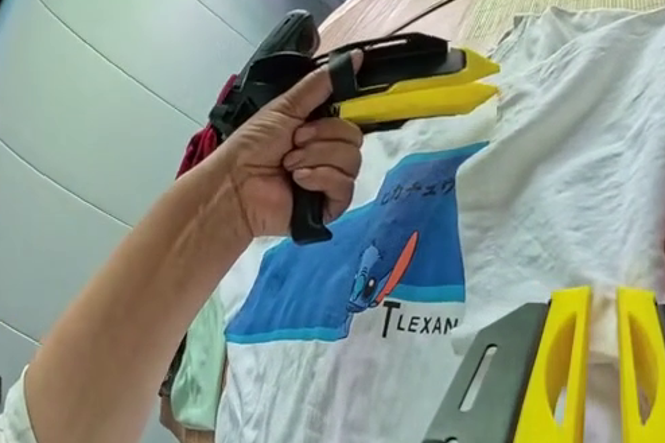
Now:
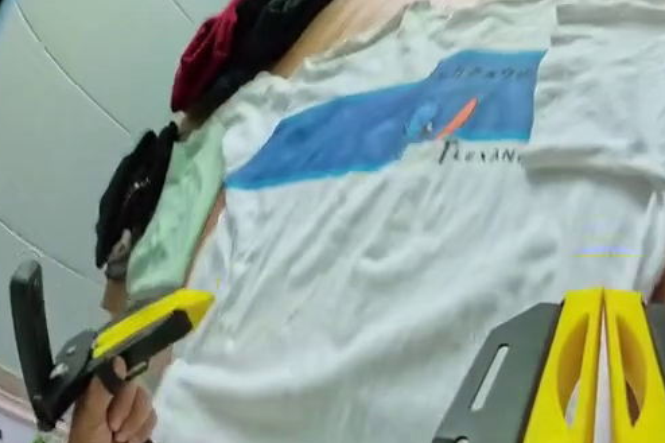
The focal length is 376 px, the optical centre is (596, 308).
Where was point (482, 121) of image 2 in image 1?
[423, 269]
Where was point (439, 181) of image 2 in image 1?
[386, 363]
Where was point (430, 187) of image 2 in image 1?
[378, 373]
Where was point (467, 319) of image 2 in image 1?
out of view
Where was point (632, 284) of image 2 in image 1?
out of view
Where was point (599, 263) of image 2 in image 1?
out of view
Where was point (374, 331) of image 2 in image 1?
out of view
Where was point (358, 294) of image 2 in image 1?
out of view
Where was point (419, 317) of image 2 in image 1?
out of view
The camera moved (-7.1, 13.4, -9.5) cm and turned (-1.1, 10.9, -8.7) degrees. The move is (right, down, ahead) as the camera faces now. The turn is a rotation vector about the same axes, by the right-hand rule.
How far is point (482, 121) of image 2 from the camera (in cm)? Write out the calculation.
Match in image 1: (423, 269)
Lens distortion: too large to triangulate
Depth ~ 35.9 cm
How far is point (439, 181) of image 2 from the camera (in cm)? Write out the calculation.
Match in image 1: (386, 363)
Lens distortion: too large to triangulate
Depth ~ 33.4 cm
